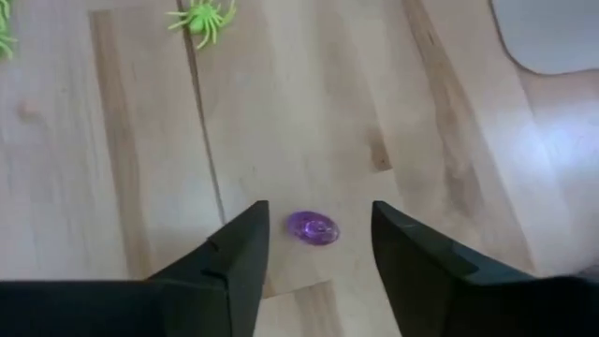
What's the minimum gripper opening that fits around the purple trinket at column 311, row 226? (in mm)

Around 15 mm, I'd say.

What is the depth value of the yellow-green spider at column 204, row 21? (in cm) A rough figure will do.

Estimated at 15 cm.

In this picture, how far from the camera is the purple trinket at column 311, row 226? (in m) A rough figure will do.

Depth: 0.14 m.

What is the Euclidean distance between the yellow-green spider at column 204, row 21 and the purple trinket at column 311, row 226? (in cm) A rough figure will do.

~12 cm

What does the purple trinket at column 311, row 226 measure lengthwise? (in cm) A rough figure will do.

I'd put the purple trinket at column 311, row 226 at 2 cm.

